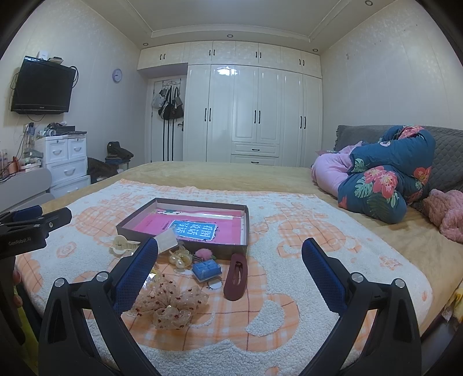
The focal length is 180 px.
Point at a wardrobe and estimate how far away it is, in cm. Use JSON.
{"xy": [251, 115], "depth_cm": 266.4}
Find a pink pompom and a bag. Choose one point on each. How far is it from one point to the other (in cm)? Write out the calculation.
Pink pompom: pixel (204, 254), depth ≈ 30.7 cm
Bag: pixel (167, 241), depth ≈ 31.6 cm
Offset in the image plane ≈ 7.6 cm
Depth offset = 31.6 − 30.7 = 0.9 cm
Distance = √(offset in the image plane² + depth offset²) = √(7.6² + 0.9²) = 7.7 cm
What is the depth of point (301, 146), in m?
2.761
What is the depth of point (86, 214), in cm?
43.8
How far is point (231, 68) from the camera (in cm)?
244.0
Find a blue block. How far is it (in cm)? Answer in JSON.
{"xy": [206, 270], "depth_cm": 26.9}
